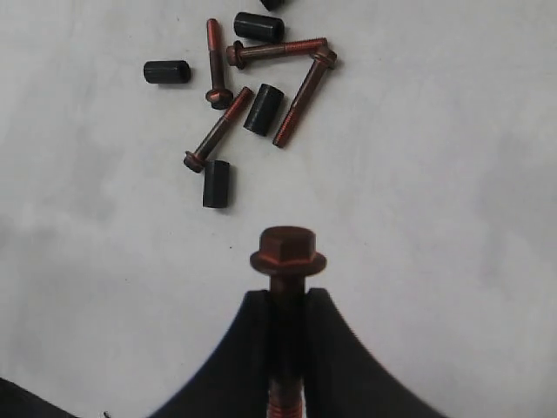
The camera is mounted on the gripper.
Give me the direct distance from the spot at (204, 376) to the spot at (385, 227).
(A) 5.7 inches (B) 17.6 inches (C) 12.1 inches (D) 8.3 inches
(D) 8.3 inches
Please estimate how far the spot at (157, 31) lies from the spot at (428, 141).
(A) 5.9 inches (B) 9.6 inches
(B) 9.6 inches
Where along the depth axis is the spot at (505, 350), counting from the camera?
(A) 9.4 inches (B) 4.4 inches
(A) 9.4 inches
